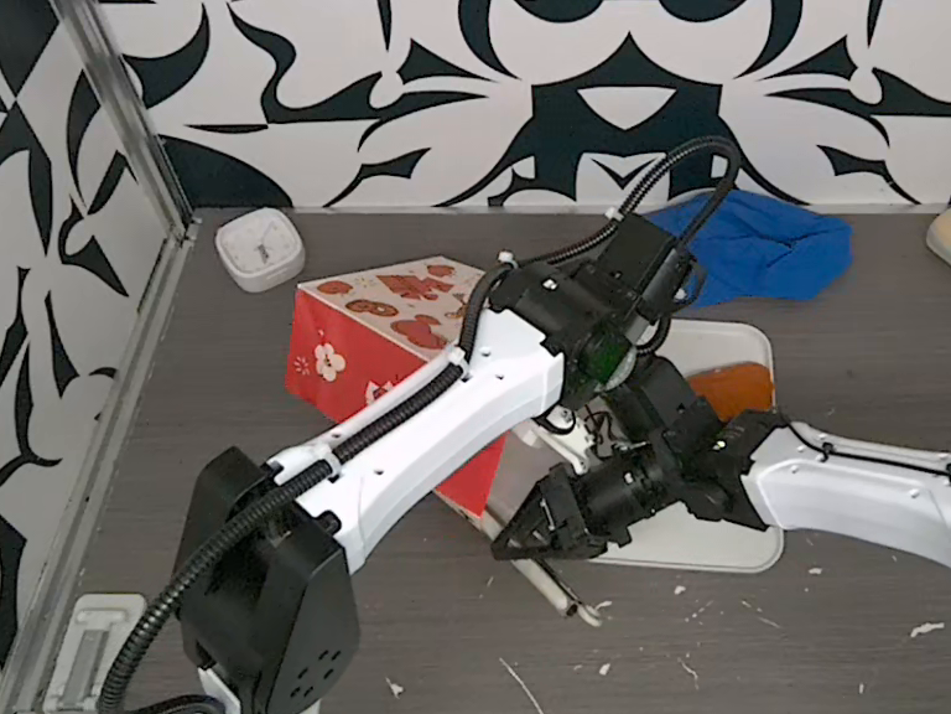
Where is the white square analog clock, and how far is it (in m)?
(263, 251), 1.143 m
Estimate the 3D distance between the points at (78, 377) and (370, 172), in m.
0.42
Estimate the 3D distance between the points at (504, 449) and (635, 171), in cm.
53.5
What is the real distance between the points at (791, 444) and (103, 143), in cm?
90.4
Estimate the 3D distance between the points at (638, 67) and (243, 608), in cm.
79.3
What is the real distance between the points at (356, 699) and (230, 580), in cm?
40.6
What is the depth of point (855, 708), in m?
0.84
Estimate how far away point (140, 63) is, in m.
1.11
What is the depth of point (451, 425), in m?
0.53
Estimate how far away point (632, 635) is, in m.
0.88
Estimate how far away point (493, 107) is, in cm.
114.6
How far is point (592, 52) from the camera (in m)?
1.10
